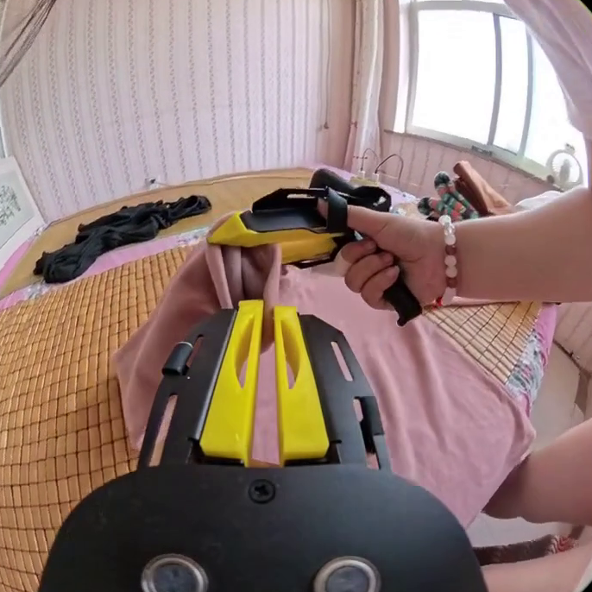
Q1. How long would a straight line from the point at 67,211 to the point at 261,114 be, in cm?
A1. It's about 158.4 cm.

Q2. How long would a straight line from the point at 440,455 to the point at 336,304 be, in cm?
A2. It's about 39.5 cm.

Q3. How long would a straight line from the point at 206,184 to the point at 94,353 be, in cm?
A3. It's about 137.2 cm.

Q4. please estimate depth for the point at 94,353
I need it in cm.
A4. Maybe 42.1 cm.

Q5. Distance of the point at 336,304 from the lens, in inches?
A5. Somewhere near 23.3 in.

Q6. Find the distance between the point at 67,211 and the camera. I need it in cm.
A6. 114.2 cm or so.

